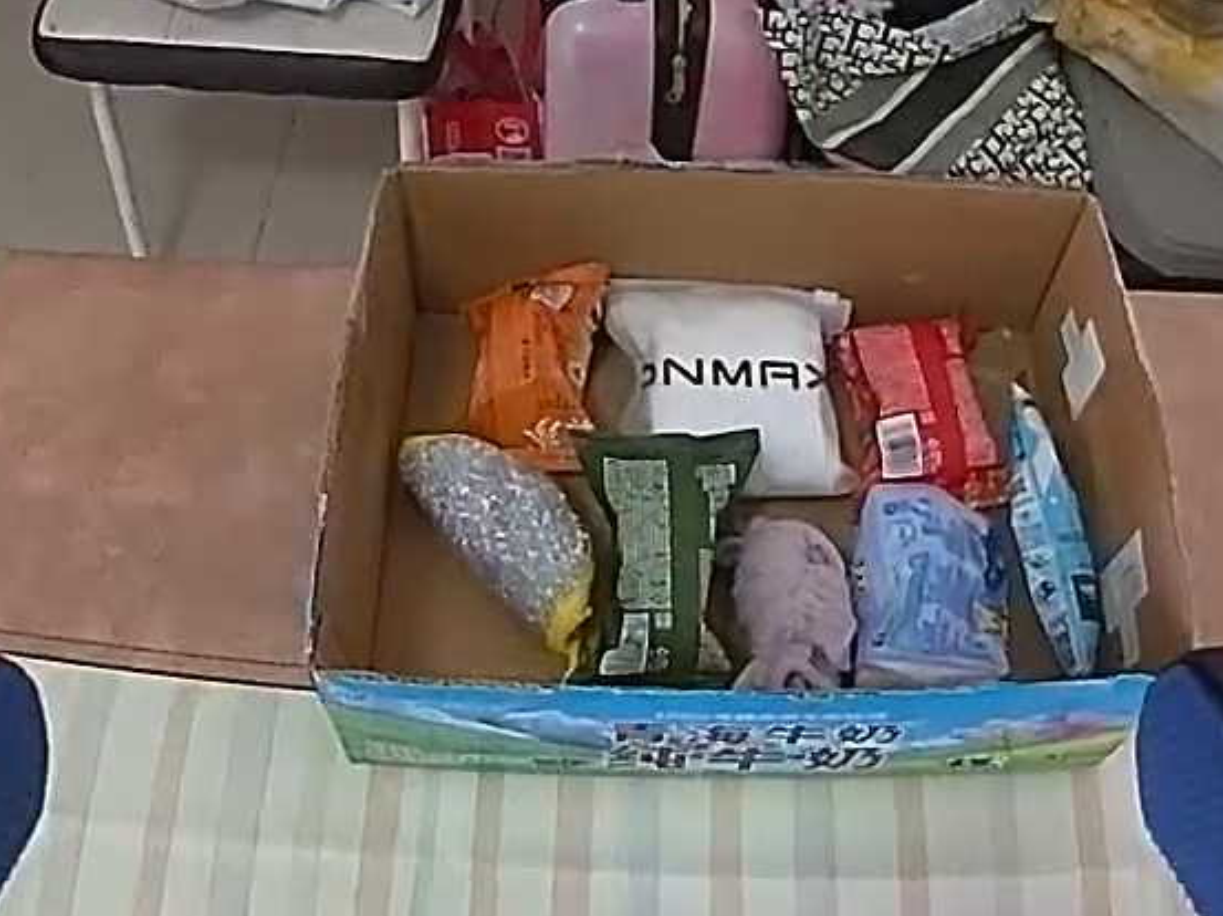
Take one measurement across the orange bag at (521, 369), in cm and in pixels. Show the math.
True span ~ 8.5 cm
Edge pixels: (510, 450), (536, 275)
Span in pixels = sqrt((536 - 510)**2 + (450 - 275)**2) = 177 px
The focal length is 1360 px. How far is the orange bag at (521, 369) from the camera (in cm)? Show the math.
Depth = focal length * true span / span in pixels = 1360 * 8.5 / 177 = 65.3 cm
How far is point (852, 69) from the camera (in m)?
1.277
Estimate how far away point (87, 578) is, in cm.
61.4
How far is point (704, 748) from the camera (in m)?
0.516
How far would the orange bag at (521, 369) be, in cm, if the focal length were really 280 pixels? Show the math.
Depth = focal length * true span / span in pixels = 280 * 8.5 / 177 = 13.4 cm
